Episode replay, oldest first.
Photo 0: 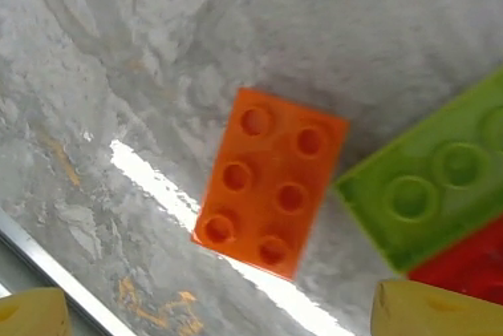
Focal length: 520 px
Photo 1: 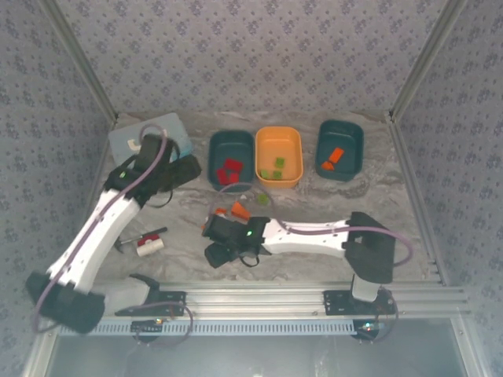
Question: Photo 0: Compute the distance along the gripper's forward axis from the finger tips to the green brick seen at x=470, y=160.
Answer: 51 mm.

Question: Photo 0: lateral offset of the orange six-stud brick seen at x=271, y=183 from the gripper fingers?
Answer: Right: 15 mm.

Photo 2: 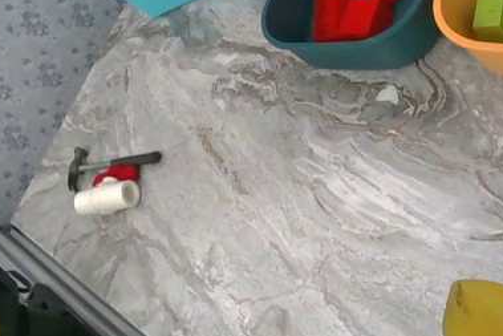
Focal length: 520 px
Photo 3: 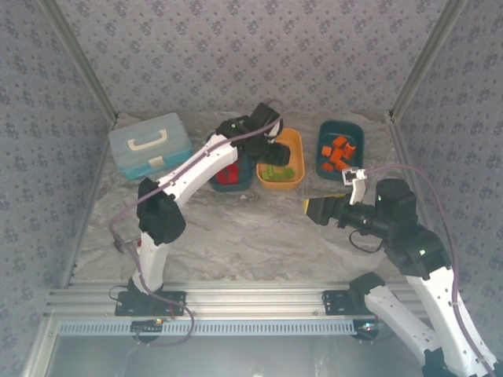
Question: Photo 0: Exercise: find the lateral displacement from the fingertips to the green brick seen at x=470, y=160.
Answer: Right: 68 mm.

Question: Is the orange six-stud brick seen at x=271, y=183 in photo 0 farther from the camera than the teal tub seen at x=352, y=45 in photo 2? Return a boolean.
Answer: False

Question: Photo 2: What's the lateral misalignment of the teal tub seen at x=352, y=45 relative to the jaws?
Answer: Right: 111 mm.

